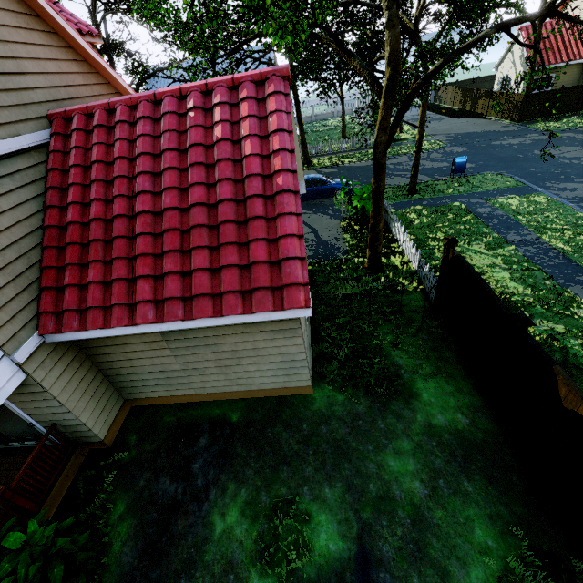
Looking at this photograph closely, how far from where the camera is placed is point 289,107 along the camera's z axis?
5.69 m

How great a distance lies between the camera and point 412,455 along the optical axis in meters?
5.85

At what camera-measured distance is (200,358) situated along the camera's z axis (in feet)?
21.9

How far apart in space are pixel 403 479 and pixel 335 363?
10.1 ft

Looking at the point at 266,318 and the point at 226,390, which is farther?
the point at 226,390

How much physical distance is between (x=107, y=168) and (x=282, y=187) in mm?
3733

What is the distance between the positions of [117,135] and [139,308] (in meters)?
3.68

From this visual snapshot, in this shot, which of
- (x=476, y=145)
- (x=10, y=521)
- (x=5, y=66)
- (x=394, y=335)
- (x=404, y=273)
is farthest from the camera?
(x=476, y=145)

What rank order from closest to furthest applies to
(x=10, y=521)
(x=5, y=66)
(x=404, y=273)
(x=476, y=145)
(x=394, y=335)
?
(x=10, y=521), (x=5, y=66), (x=394, y=335), (x=404, y=273), (x=476, y=145)

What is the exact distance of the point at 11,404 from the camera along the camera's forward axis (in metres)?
6.00

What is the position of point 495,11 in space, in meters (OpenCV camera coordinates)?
(8.81, -12.12, 12.62)

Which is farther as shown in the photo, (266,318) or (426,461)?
(426,461)

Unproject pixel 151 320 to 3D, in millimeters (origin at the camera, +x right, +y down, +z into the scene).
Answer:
(-2537, 521, 5289)

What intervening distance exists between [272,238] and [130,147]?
3659 millimetres

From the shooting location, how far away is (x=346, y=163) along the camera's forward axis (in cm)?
2450

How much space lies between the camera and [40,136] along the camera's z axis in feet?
19.9

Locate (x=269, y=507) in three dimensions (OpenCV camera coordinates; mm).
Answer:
(-429, 4160, 5605)

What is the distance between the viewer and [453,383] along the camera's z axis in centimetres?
702

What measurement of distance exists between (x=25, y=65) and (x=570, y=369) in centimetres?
1371

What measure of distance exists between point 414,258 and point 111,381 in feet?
33.1

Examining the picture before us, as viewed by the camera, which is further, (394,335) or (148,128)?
(394,335)

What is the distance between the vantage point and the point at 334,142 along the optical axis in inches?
1192

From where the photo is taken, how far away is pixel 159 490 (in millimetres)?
6156
